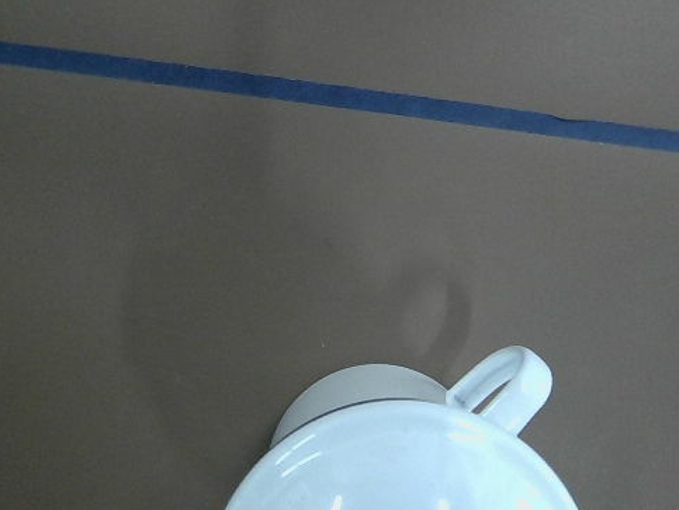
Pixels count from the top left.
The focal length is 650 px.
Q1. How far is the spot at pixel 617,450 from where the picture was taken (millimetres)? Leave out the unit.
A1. 299

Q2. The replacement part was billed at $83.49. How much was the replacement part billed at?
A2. $83.49

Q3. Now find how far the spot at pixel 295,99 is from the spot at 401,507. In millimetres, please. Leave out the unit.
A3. 187

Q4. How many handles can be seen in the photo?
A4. There is one handle.

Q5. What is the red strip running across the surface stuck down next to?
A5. The strip is blue, not red.

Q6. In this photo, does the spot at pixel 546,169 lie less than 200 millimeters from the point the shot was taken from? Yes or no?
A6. No

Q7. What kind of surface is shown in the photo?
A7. It is a plain, flat, brownish-grey surface.

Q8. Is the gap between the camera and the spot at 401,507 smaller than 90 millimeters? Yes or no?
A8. No

